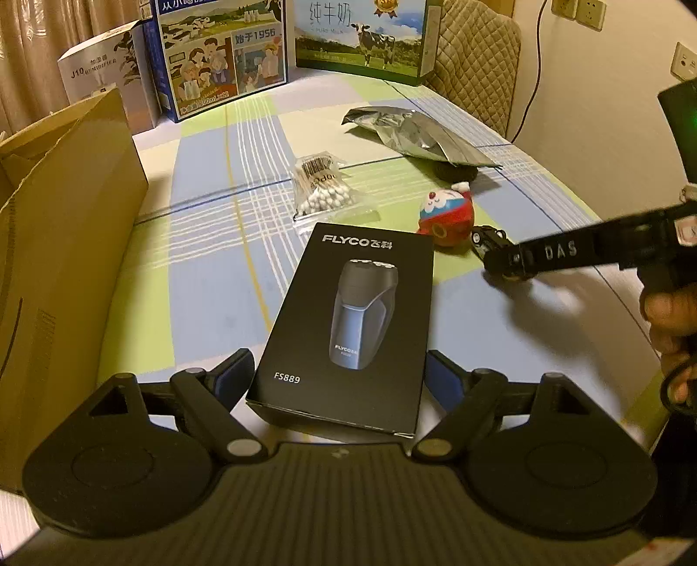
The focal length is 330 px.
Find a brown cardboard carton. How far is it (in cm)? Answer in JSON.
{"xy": [65, 244], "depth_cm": 15.8}
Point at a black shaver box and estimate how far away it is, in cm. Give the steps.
Position in the image: (344, 322)
Edge pixels: (274, 323), (427, 343)
Size in the image = √((427 - 274)² + (343 - 323)²) = 154 px
True size ≈ 7.5 cm
Distance = focal length · true size / size in the image = 330 · 7.5 / 154 = 16.1 cm
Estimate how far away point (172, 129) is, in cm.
40.9
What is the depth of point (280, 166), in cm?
33.8
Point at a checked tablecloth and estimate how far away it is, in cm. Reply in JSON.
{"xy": [209, 270], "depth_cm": 24.4}
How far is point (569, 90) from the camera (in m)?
0.612
